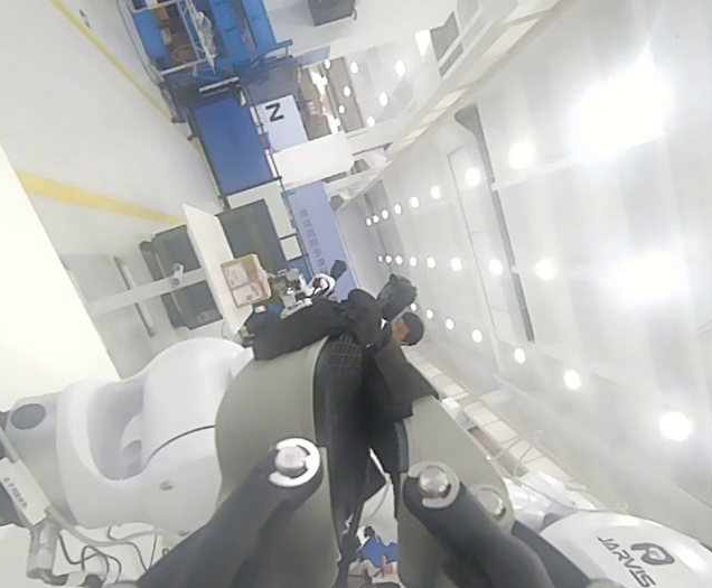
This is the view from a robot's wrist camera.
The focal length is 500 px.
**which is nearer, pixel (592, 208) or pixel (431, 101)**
pixel (592, 208)

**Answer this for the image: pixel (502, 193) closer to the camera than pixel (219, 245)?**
No.

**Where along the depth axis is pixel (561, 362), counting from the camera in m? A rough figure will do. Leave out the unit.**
6.2

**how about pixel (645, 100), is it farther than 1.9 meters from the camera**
Yes.

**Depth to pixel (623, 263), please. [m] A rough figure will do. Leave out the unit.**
5.0

